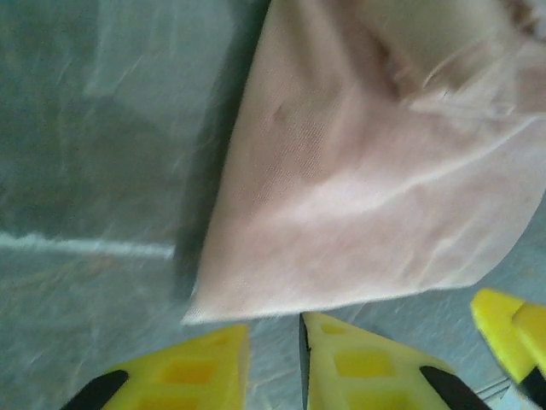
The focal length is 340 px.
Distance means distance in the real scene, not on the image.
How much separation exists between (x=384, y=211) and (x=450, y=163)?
0.120 ft

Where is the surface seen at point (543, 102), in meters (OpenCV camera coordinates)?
(0.130, -0.049, 0.158)

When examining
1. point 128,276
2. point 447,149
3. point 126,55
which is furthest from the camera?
point 447,149

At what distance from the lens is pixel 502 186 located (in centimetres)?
19.6

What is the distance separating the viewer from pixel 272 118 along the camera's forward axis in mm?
106

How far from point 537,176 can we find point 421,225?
89 millimetres

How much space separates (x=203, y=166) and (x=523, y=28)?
0.533ft

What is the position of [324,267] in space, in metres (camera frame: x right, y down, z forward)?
(0.025, 0.027, 0.148)

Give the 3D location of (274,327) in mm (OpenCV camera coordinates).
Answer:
(3, 65, 180)

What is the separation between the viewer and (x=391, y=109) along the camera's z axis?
0.414 ft

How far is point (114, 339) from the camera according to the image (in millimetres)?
130

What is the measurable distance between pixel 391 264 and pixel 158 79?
139 mm

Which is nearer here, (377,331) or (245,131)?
(245,131)

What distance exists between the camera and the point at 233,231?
0.391 feet

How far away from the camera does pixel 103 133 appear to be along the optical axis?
3.87 inches

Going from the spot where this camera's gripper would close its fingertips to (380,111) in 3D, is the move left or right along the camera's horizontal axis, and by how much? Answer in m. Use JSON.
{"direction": "right", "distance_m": 0.040}

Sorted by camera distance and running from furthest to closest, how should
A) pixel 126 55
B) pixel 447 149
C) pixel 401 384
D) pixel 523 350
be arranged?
pixel 523 350
pixel 447 149
pixel 126 55
pixel 401 384

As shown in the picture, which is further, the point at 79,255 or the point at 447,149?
the point at 447,149

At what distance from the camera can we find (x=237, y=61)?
111mm

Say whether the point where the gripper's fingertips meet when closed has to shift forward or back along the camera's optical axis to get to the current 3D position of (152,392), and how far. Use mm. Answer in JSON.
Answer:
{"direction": "back", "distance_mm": 35}

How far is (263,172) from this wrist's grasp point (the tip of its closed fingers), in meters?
0.05

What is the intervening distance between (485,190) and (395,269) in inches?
2.91

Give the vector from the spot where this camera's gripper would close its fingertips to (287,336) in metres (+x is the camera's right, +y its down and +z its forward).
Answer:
(0.009, 0.039, 0.096)

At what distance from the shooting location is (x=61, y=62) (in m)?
0.09

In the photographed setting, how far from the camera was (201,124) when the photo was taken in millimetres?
113

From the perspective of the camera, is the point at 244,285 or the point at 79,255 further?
the point at 244,285

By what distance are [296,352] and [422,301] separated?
127 millimetres
